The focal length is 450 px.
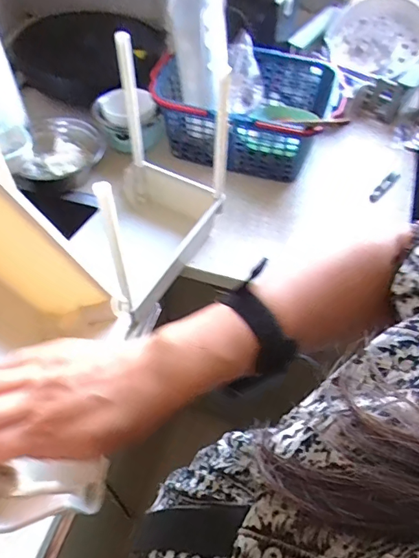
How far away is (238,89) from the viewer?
0.964 meters

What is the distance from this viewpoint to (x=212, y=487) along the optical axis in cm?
35.6

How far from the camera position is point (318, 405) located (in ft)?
0.853

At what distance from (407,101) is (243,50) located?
1.321ft

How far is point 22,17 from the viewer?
120.7cm

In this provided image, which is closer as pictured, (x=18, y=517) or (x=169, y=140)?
(x=18, y=517)

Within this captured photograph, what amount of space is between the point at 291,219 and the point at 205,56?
1.164 ft

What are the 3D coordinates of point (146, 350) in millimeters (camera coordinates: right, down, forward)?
(-45, 50, 314)

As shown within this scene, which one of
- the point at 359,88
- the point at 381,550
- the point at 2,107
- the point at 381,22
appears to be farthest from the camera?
the point at 381,22

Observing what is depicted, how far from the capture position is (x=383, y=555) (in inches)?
7.05

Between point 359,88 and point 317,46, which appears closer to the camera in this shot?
point 359,88

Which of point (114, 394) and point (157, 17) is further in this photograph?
point (157, 17)

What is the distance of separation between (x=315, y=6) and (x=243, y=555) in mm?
1377

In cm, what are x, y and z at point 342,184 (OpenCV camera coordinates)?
(27.2, -19.1, 96.1)

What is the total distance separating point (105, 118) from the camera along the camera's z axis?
96.3 cm

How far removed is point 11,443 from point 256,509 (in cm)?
15.6

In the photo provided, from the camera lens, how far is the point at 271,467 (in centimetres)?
23.1

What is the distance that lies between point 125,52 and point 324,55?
60.6cm

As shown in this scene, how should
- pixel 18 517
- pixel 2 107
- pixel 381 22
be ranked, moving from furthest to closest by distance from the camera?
pixel 381 22
pixel 2 107
pixel 18 517

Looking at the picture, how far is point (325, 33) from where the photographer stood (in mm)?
1158

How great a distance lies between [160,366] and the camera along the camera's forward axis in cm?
30.7

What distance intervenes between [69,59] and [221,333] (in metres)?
1.004

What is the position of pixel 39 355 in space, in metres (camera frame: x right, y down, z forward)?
(-0.121, 0.055, 0.316)
